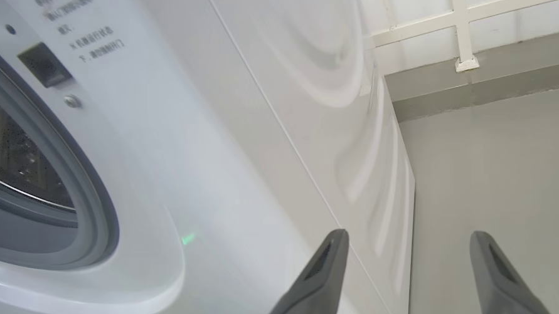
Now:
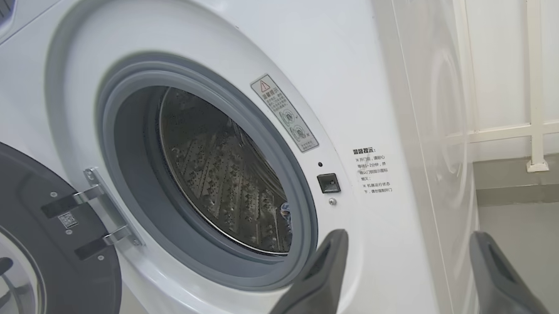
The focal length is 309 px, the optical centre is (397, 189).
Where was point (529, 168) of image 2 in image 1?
[457, 67]
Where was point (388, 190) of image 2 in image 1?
[117, 46]
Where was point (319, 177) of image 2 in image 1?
[24, 56]
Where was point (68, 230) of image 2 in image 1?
out of view
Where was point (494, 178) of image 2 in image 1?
[420, 84]
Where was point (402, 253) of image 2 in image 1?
[210, 169]
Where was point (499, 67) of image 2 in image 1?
out of view
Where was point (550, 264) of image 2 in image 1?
[486, 169]
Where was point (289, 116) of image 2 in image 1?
out of view
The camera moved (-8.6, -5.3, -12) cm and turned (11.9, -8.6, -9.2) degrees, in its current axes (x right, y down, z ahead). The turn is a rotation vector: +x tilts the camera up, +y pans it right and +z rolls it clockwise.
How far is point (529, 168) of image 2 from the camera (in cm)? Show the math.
In image 1: (457, 67)
Lens distortion: small
With the camera's turn undone = (457, 67) rotated by (-11.9, 8.6, 9.2) degrees = (516, 147)
Parallax in y = 147 - 168 = -21 px
Pixels from centre = 147 - 189 = -42 px
Depth = (focal length × move down - pixels from centre × move ahead) / parallax = (309 × (-5.3) - (-42) × (-12)) / (-21) = (-1637.7 - 504) / (-21) = -2141.7 / (-21) = 102.0 cm
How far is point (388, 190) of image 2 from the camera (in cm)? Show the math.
In image 1: (117, 46)
Lens distortion: too large to triangulate
Depth by eye ≈ 28.3 cm
